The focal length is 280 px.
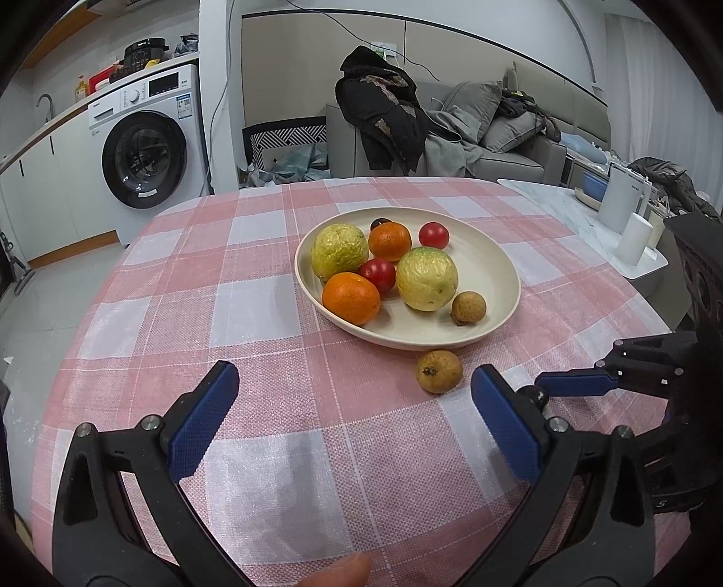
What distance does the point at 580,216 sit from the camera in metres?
0.80

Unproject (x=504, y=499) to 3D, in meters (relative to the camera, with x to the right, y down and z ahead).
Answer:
(0.095, 0.136, 0.116)

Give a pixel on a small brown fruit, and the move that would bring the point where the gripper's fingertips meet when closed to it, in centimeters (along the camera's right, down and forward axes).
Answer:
(438, 371), offset (5.6, 2.3, 4.1)

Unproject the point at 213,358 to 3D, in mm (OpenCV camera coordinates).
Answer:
(-115, 61, 202)

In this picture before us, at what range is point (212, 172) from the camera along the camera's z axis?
1.15 meters

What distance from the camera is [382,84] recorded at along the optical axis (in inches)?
42.97

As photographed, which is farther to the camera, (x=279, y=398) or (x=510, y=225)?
(x=510, y=225)

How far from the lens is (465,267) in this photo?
298 millimetres

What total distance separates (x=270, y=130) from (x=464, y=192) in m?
1.82

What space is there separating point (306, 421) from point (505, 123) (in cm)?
200.9

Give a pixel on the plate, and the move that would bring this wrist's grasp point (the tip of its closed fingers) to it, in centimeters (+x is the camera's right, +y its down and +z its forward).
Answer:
(497,271), offset (16.2, -4.9, 15.4)

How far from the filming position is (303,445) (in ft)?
0.51

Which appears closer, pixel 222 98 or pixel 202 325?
pixel 202 325

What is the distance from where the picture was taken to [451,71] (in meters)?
1.80

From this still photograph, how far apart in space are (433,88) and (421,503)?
238.8cm

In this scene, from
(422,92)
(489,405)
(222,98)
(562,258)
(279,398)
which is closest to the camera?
(489,405)

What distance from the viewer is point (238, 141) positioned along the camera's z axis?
1.36 metres

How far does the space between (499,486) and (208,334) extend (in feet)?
0.84

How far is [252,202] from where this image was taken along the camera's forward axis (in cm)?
45.2
